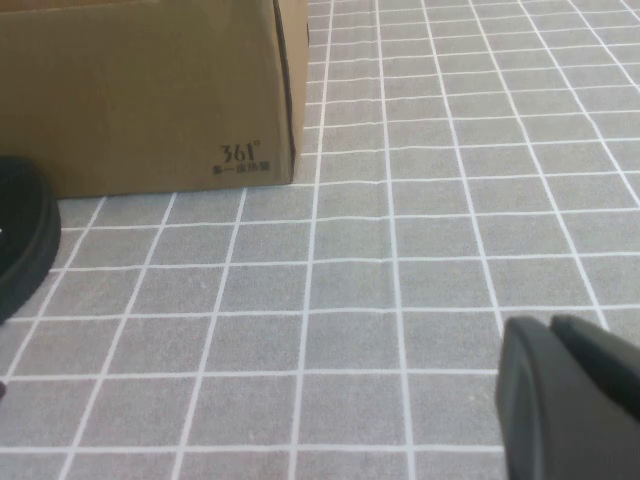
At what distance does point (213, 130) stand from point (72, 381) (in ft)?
0.555

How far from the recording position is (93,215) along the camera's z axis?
1.298 ft

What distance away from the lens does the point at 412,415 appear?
260 mm

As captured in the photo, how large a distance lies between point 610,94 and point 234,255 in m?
0.324

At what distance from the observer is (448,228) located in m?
0.356

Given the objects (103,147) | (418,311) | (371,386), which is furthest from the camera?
(103,147)

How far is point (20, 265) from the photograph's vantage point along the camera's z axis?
0.335 m

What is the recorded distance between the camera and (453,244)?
34.5cm

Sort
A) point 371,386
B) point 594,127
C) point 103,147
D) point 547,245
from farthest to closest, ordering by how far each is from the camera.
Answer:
point 594,127 > point 103,147 > point 547,245 > point 371,386

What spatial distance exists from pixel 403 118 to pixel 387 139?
33mm

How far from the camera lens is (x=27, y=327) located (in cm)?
32.0

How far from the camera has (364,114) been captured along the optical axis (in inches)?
18.60

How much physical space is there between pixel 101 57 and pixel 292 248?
15.2 cm

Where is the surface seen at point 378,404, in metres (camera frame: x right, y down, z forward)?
(0.029, 0.069, 0.265)

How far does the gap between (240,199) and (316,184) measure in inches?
2.04

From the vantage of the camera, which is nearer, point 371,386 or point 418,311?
point 371,386

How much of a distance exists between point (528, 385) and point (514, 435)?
0.042 ft

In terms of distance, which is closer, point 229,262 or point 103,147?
point 229,262

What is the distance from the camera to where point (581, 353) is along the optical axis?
98 millimetres

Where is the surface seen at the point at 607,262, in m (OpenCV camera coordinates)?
(0.158, 0.008, 0.324)

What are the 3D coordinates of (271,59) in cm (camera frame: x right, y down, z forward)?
(-2.3, -10.6, 34.2)

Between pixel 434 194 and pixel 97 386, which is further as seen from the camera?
pixel 434 194

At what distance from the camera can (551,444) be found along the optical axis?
0.073 meters
